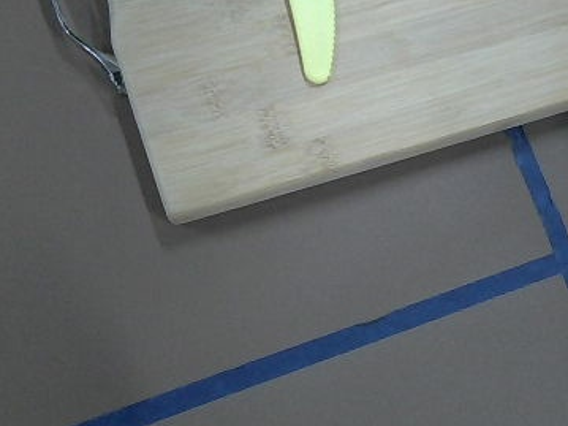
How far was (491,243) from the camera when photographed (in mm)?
324

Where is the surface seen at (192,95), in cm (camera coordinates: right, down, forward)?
(-3.8, -4.8, 31.3)

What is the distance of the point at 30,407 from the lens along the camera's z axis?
11.60 inches

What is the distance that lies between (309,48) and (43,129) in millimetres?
117

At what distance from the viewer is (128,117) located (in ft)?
1.062

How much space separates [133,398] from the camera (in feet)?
0.978

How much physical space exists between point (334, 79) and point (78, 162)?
0.113 meters

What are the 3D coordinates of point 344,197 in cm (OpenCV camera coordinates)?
(2.6, -0.7, 32.3)

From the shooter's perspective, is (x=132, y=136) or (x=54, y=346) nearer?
(x=54, y=346)

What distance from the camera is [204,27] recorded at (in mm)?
320

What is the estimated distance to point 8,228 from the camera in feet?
1.015

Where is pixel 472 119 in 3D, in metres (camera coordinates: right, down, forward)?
(0.082, -0.041, 0.319)

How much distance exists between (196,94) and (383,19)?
0.289 feet

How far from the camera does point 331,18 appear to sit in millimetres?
323

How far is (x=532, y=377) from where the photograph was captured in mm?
313

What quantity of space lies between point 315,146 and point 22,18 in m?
0.137

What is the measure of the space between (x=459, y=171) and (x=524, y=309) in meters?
0.068

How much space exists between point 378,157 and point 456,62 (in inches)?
2.23

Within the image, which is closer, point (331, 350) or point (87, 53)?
point (331, 350)

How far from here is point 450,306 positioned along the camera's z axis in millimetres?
316
